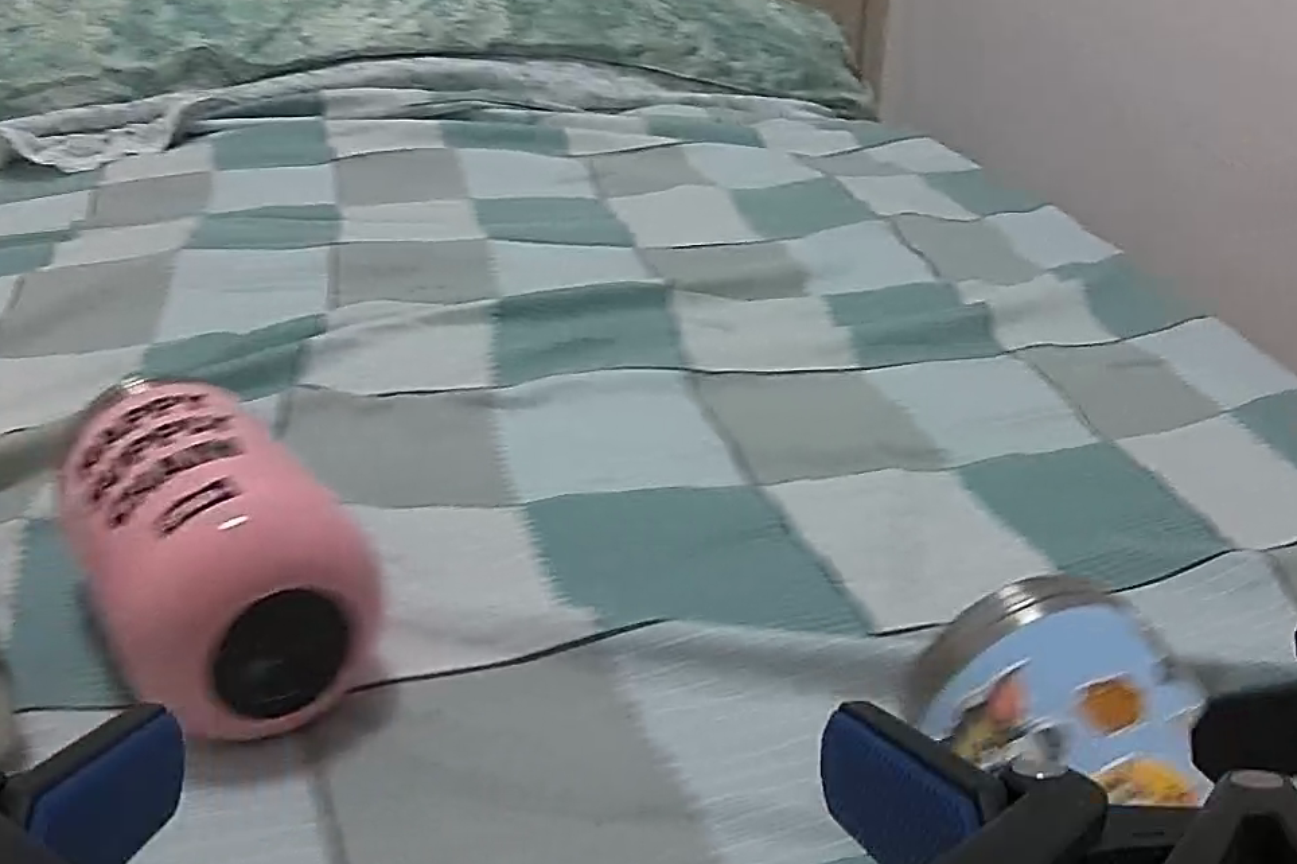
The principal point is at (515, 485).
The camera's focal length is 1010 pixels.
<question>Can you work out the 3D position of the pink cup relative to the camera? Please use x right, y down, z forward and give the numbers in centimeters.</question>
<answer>[-7.1, 3.4, 25.9]</answer>
